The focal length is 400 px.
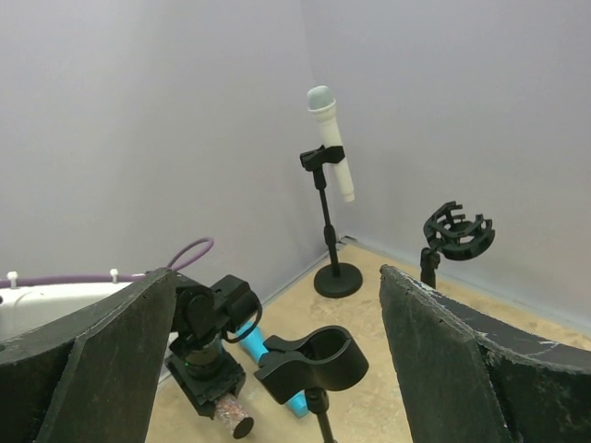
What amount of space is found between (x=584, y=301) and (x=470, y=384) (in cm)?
76.2

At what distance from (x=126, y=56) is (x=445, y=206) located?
1.881ft

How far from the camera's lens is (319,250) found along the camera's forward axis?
1063 millimetres

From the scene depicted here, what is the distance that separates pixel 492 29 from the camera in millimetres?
600

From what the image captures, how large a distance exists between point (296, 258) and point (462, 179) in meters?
0.438

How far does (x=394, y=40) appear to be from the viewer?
719 millimetres

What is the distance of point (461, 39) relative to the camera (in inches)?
25.11

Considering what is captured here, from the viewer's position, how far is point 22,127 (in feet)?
1.845

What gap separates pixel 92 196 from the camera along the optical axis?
0.648m

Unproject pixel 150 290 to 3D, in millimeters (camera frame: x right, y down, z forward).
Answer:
(-44, 21, 118)

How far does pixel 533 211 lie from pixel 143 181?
0.668m

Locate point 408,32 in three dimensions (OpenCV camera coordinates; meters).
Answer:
(0.192, -0.323, 0.695)

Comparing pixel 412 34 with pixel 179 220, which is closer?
pixel 412 34

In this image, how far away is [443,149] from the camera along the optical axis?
2.461ft

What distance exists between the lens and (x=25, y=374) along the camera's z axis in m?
0.062

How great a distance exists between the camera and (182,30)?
683mm

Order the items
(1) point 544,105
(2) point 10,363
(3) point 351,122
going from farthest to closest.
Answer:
(3) point 351,122 → (1) point 544,105 → (2) point 10,363

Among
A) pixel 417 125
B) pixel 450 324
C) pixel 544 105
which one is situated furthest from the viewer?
pixel 417 125

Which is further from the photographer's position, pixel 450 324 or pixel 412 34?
pixel 412 34

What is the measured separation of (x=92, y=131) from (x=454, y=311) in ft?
2.167

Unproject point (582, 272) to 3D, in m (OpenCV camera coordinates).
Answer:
(0.468, 0.084, 0.668)

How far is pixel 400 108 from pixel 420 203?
20.1cm

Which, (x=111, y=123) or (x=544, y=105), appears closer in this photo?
(x=544, y=105)
